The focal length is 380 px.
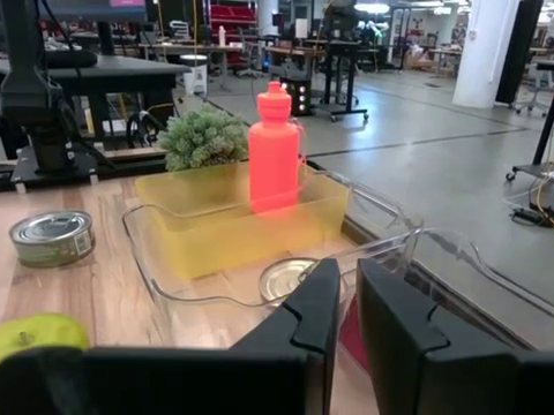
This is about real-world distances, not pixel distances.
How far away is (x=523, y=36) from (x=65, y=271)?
23.081ft

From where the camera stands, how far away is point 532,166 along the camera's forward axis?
3.05m

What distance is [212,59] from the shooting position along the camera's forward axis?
20.207ft

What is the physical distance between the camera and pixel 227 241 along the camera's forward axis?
0.44m

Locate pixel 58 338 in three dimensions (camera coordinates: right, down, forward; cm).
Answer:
(-15.4, 9.3, 27.9)

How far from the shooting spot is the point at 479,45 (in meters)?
5.60

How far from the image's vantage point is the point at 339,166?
3.41m

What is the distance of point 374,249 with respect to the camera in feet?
1.03

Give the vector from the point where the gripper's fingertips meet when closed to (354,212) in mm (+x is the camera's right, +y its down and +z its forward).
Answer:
(90, -12, 414)

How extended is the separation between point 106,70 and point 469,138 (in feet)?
14.12

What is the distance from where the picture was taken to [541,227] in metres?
2.36

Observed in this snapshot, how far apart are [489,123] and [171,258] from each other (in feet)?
18.73

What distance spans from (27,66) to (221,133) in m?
0.31

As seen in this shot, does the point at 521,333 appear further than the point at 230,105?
No

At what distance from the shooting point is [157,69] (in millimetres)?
1156

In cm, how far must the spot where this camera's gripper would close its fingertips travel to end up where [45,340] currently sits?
25.9

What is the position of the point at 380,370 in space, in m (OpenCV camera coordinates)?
(0.023, 0.036, 0.080)

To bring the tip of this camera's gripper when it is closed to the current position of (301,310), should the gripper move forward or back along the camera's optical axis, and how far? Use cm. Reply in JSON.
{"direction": "back", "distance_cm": 3.6}

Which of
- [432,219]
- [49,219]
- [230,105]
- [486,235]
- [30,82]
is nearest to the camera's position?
[49,219]

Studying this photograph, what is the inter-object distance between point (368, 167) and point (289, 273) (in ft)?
10.29

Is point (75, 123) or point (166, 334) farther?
point (75, 123)

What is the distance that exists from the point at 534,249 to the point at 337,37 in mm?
3562

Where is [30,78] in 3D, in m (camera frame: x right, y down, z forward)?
(-0.376, -0.197, 0.609)

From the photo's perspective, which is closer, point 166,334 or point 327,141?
point 166,334

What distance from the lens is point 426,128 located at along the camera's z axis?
469.1 centimetres

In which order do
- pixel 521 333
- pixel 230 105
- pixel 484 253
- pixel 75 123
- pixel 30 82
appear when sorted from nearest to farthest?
1. pixel 521 333
2. pixel 30 82
3. pixel 75 123
4. pixel 484 253
5. pixel 230 105

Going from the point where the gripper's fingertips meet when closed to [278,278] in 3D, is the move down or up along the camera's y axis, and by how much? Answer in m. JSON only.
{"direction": "down", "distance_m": 0.051}
